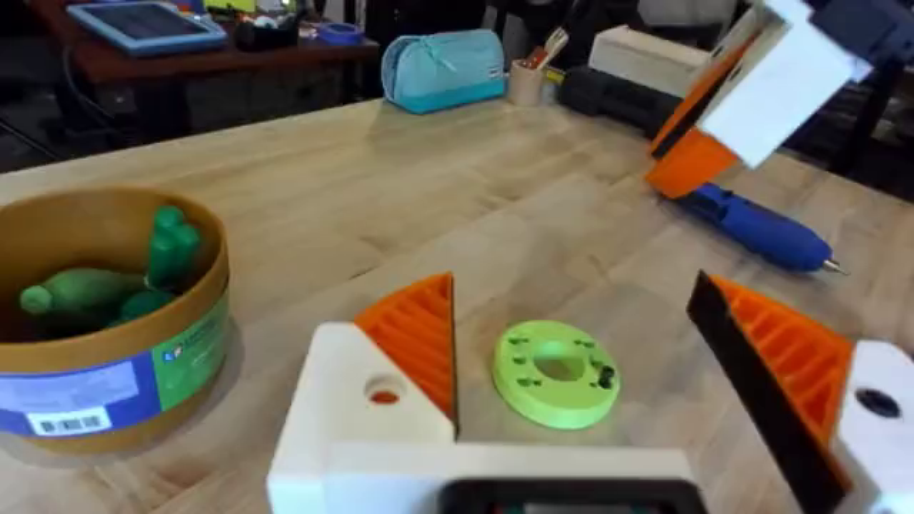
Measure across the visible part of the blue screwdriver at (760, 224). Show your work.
Actual size ≈ 4.9 cm
Endpoints: (748, 250), (768, 209)
Size in the image = √((768 − 748)² + (250 − 209)²) = 46 px
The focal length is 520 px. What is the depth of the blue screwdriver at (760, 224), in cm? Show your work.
Distance = focal length × actual size / size in the image = 520 × 4.9 / 46 = 55.4 cm
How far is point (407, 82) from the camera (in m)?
0.738
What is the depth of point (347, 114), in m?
0.722
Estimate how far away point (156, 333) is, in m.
0.250
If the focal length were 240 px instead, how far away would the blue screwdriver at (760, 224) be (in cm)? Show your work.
Distance = focal length × actual size / size in the image = 240 × 4.9 / 46 = 25.6 cm
